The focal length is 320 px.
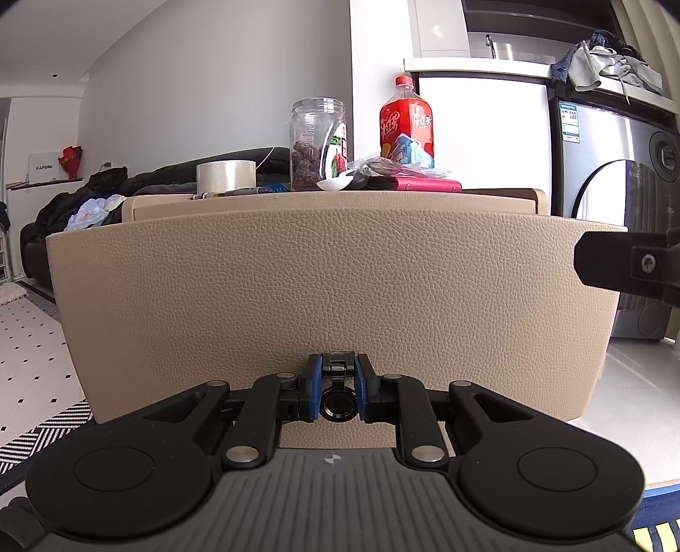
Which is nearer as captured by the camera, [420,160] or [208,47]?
[420,160]

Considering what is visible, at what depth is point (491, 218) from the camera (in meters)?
0.147

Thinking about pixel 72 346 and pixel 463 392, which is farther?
pixel 72 346

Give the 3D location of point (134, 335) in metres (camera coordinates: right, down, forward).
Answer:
(-0.122, 0.031, 0.164)

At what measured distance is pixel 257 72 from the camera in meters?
1.720

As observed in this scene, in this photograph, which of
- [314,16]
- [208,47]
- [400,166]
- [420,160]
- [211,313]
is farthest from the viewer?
[208,47]

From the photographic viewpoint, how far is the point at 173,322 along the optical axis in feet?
0.528

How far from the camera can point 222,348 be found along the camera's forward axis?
0.160m

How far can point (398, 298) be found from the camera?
157 millimetres

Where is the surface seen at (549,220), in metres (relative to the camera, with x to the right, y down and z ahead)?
(0.121, -0.036, 0.148)

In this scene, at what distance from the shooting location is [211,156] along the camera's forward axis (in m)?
1.827

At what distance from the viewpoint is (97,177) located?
2.138 metres

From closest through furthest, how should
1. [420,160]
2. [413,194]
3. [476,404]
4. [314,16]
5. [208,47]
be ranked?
[476,404], [413,194], [420,160], [314,16], [208,47]

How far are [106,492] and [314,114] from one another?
35.2cm

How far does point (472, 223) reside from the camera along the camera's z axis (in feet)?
0.485

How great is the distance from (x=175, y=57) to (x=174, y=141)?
80.9 centimetres

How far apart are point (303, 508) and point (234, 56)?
2.472 metres

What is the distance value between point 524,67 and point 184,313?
1.197 metres

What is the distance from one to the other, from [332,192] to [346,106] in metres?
1.600

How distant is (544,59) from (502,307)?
185.5 cm

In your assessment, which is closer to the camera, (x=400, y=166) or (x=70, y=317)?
(x=70, y=317)

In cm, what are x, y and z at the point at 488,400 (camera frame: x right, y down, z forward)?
(4.8, 3.6, 8.7)

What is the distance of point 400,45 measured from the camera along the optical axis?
39.04 inches
